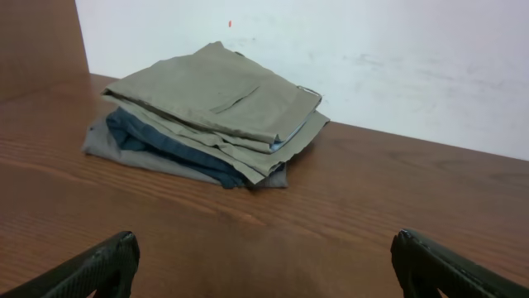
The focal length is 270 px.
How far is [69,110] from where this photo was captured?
49.7 centimetres

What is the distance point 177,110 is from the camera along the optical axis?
1.211 ft

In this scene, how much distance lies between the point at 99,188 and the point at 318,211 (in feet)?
0.924

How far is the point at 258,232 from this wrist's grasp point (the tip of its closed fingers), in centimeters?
22.7

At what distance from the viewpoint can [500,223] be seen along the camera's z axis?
0.385m

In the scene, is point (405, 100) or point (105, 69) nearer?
point (405, 100)

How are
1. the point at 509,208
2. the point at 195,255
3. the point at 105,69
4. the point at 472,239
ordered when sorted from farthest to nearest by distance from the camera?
the point at 105,69 > the point at 509,208 > the point at 472,239 > the point at 195,255

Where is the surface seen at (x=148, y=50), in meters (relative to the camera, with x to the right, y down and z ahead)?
(-0.266, -0.223, 0.602)

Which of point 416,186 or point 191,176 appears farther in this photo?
point 416,186

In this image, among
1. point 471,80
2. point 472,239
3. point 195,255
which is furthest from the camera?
point 471,80

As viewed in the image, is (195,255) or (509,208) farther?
(509,208)

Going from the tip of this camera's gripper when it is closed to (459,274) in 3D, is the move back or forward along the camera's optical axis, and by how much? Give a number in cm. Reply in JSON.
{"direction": "back", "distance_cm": 3.1}

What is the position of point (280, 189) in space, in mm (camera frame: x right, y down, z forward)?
(20, 57, 383)

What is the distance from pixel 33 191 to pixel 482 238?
0.572 metres

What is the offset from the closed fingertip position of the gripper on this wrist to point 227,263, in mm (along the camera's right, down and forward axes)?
(-39, 81, 178)

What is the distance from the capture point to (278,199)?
366mm

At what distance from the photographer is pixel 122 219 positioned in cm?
30.1

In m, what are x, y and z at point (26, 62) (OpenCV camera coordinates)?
(-0.472, -0.171, 0.521)

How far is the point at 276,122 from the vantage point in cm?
41.1

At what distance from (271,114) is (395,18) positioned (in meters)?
0.297

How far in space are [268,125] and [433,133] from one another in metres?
0.399

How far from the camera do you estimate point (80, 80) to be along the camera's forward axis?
2.016ft

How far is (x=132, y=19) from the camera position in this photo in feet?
1.876

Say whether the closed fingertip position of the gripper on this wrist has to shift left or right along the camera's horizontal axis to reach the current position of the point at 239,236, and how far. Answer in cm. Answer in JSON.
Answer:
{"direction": "left", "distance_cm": 2.9}

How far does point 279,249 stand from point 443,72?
0.470 m

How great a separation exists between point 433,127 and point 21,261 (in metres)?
0.683

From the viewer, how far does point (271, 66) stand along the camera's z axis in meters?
0.567
